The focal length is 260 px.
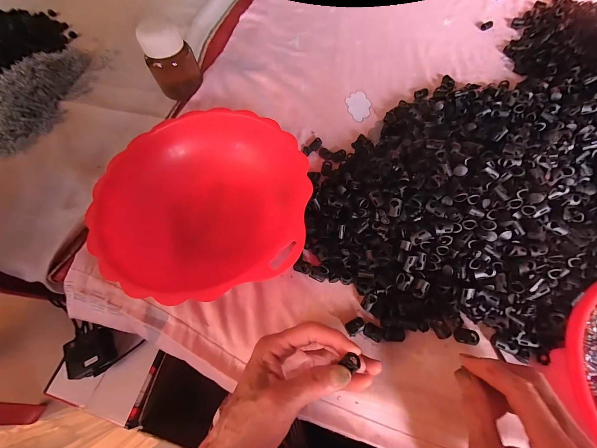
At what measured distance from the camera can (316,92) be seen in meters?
0.448

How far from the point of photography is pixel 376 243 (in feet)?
0.956

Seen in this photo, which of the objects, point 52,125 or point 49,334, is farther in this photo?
point 49,334

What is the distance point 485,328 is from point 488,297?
0.040 m

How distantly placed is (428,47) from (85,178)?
24.64 inches

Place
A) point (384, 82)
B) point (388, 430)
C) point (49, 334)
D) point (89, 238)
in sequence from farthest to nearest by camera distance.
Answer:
point (49, 334) → point (384, 82) → point (89, 238) → point (388, 430)

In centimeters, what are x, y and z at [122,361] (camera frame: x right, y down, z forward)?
(-38.6, 30.3, 57.6)

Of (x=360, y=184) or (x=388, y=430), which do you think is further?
(x=360, y=184)

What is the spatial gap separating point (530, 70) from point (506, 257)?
1.190 ft

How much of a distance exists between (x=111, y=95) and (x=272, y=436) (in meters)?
0.587

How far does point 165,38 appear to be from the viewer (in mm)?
391

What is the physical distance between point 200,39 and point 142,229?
1.434 feet

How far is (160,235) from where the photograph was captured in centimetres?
33.5

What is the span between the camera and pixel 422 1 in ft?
1.827

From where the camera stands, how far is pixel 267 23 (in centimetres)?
55.6

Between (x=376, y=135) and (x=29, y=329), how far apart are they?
1.227 meters

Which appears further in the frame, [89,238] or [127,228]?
[127,228]

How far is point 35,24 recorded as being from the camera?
1.902 feet

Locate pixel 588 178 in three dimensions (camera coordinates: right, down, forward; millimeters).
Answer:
(349, -55, 316)

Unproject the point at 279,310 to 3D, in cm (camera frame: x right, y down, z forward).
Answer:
(-2.1, 9.6, 29.3)

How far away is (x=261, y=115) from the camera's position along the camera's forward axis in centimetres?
44.2

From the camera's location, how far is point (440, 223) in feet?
0.856

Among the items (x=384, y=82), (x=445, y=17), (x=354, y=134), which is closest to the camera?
(x=354, y=134)
